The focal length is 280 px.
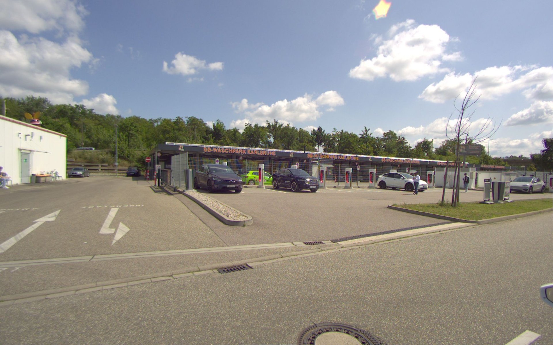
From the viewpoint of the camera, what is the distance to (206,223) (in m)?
7.86

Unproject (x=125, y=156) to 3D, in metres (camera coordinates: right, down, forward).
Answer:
(-27.83, -3.19, 51.41)

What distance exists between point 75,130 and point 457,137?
81115mm

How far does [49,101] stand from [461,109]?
95.8m

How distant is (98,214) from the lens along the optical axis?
8.51 metres

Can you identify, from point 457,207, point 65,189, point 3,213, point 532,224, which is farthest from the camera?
point 65,189

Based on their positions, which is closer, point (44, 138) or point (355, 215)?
point (355, 215)

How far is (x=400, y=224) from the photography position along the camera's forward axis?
8800 mm

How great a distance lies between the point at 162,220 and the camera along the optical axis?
7.98 m

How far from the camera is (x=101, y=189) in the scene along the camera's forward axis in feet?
53.1

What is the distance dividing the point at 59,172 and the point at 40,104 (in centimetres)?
6326

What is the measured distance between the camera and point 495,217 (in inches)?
416

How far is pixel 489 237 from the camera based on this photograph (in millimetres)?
7118

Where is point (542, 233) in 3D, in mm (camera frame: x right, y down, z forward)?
(7259, 1569, 7803)

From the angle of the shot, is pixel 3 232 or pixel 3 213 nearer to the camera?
pixel 3 232

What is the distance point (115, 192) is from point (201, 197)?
564 cm

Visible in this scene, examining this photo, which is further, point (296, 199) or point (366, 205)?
point (296, 199)

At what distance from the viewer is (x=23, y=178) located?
21.6m

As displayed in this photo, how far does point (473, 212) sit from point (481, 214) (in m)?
0.38

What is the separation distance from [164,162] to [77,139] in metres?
38.6

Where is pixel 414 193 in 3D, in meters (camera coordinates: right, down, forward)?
(9.82, 1.31, 20.54)

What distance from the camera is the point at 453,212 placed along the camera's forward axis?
10790 millimetres

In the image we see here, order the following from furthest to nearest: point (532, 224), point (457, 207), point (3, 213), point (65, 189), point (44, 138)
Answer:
1. point (44, 138)
2. point (65, 189)
3. point (457, 207)
4. point (532, 224)
5. point (3, 213)
